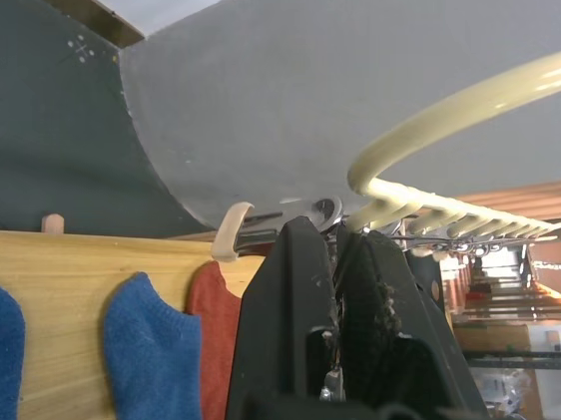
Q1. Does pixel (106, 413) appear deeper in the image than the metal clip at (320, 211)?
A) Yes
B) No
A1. A

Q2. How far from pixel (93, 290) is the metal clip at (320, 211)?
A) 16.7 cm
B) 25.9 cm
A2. B

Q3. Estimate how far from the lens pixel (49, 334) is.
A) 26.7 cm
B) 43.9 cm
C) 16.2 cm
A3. A

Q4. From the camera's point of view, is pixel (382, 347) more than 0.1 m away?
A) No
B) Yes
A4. A

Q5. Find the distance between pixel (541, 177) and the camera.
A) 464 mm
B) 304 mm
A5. A

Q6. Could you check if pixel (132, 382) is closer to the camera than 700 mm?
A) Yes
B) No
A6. A

